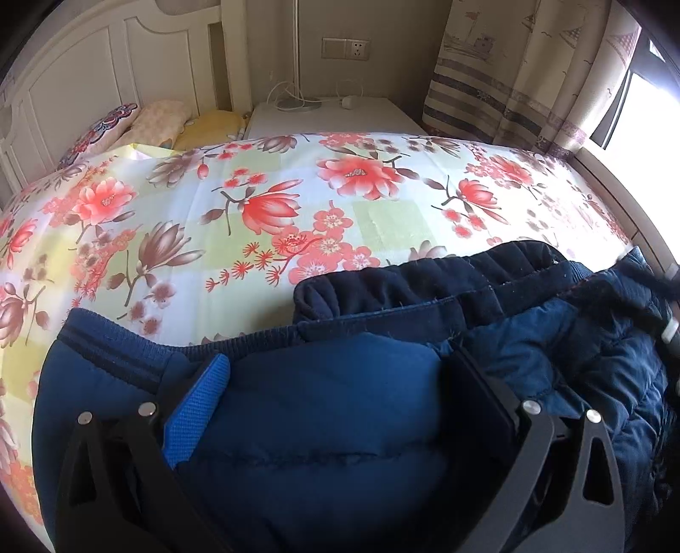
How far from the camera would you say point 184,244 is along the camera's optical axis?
0.177 metres

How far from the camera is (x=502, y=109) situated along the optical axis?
0.495 m

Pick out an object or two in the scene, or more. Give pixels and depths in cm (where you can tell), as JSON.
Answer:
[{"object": "navy padded garment", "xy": [340, 425], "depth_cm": 8.6}, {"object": "floral bedsheet", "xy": [264, 221], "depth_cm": 19.1}, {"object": "white nightstand", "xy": [332, 114], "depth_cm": 69.9}, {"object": "bright window", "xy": [646, 111]}, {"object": "white headboard", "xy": [106, 64]}]

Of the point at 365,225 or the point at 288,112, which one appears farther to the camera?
the point at 288,112

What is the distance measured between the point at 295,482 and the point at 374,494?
0.028 metres

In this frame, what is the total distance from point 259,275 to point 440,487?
0.152m

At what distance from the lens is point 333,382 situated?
9.6 centimetres

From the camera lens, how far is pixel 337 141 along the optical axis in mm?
272

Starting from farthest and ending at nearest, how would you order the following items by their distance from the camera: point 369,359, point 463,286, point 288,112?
point 288,112 > point 463,286 > point 369,359

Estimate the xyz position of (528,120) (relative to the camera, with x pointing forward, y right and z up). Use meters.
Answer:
(0.416, 0.457, 0.384)

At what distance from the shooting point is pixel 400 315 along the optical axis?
0.412 feet

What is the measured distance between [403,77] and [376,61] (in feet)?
0.433

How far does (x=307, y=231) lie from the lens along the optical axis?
0.187 m

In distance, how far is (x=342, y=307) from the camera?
14.1cm

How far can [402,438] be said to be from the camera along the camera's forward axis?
0.084m

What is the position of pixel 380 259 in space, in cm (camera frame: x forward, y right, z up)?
(17.6, 2.8, 1.4)

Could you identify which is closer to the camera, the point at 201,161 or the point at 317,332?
the point at 317,332

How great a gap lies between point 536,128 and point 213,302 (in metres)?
0.695
